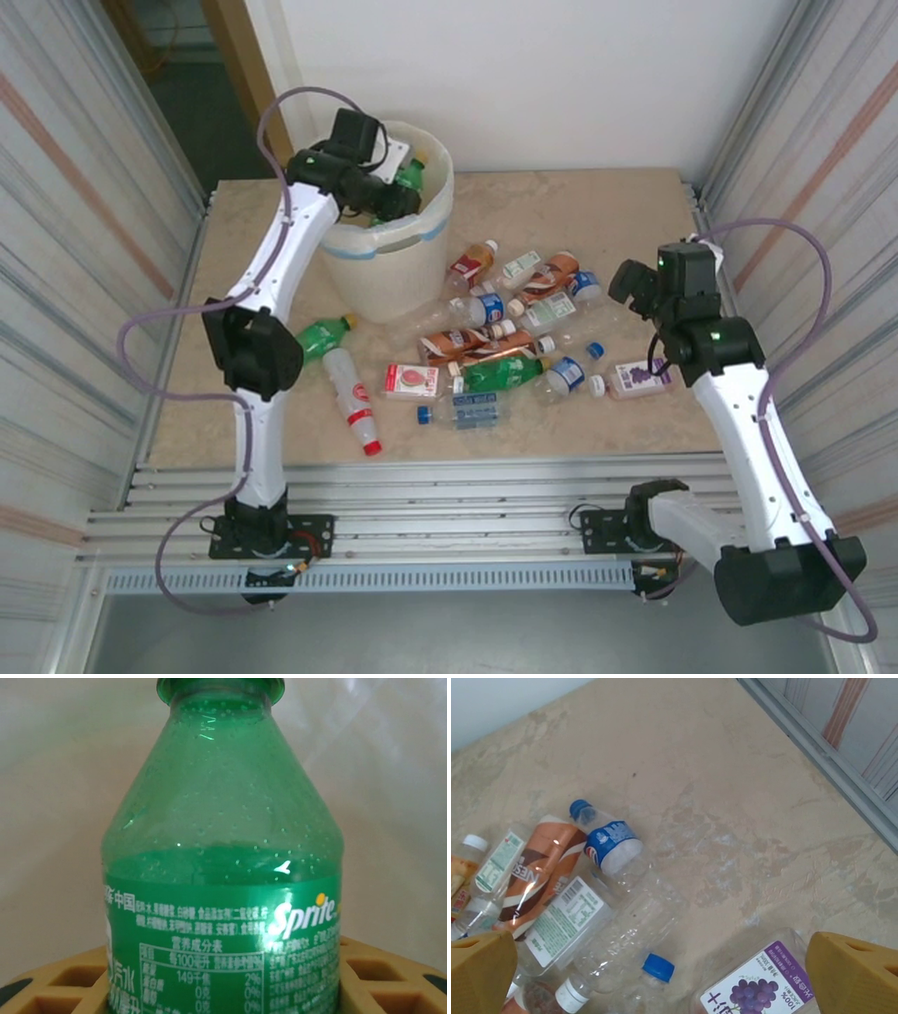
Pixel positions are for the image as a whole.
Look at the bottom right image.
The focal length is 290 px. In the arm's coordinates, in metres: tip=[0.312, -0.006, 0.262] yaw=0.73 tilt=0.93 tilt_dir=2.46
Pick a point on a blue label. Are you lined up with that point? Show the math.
Blue label: at (619, 864)
Where the gripper would land if it went straight down: (710, 969)
Gap right in the image: about -0.095 m
Gap up in the image: about 0.111 m
Image right, in the arm's axes = (cos(yaw), sin(yaw)) = (cos(0.73), sin(0.73)) = (0.745, 0.667)
Image up, in the arm's axes = (-sin(yaw), cos(yaw)) = (-0.667, 0.745)
Move = gap right * image right + gap up * image up = -0.095 * (0.745, 0.667) + 0.111 * (-0.667, 0.745) = (-0.145, 0.019) m
Goal = tip + move = (0.312, -0.006) + (-0.145, 0.019) = (0.167, 0.013) m
Length of the move = sqrt((-0.145)^2 + 0.019^2) = 0.146 m
Lined up (within 0.02 m)? 0.146 >= 0.02, so no
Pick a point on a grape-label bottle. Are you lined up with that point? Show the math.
Grape-label bottle: at (764, 990)
Where the gripper would land if it went straight down: (710, 969)
Gap right in the image: about 0.048 m
Gap up in the image: about -0.018 m
Image right, in the arm's axes = (cos(yaw), sin(yaw)) = (cos(0.73), sin(0.73)) = (0.745, 0.667)
Image up, in the arm's axes = (-sin(yaw), cos(yaw)) = (-0.667, 0.745)
Move = gap right * image right + gap up * image up = 0.048 * (0.745, 0.667) + (-0.018) * (-0.667, 0.745) = (0.048, 0.019) m
Goal = tip + move = (0.312, -0.006) + (0.048, 0.019) = (0.360, 0.013) m
Length of the move = sqrt(0.048^2 + 0.019^2) = 0.052 m
Lined up (within 0.02 m)? 0.052 >= 0.02, so no
